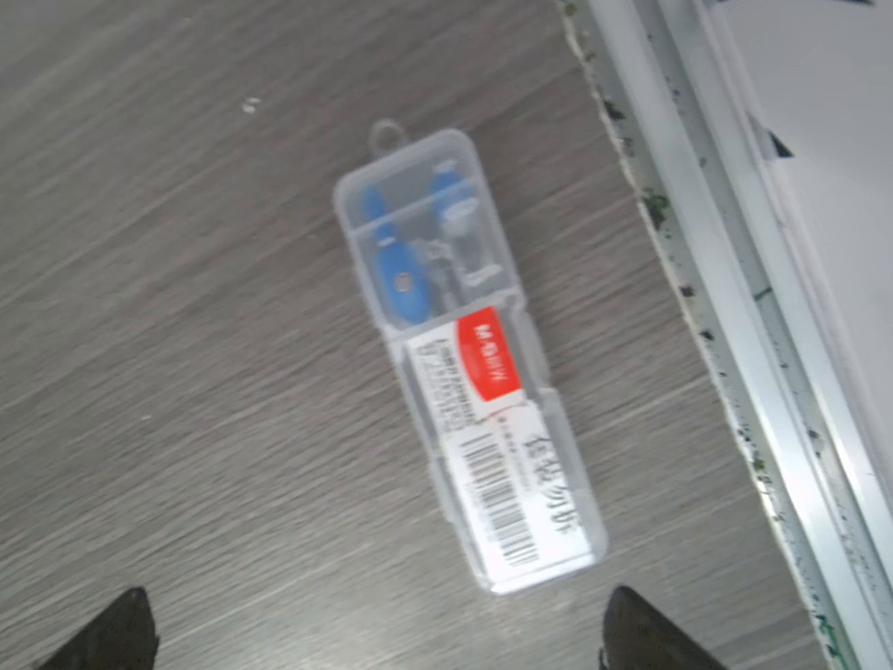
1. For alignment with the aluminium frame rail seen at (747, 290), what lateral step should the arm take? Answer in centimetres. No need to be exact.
The off-center distance of the aluminium frame rail seen at (747, 290) from the gripper centerline is 12 cm right.
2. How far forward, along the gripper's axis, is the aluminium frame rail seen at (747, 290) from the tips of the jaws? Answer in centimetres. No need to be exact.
Depth-wise, along the approach, the aluminium frame rail seen at (747, 290) lies in front of the fingers by 8 cm.
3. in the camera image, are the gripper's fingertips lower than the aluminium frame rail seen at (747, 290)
Yes.
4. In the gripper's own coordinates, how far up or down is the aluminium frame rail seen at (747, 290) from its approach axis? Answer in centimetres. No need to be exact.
The TCP, moving up or down in the gripper's own frame to center on the aluminium frame rail seen at (747, 290), needs to go 4 cm up.
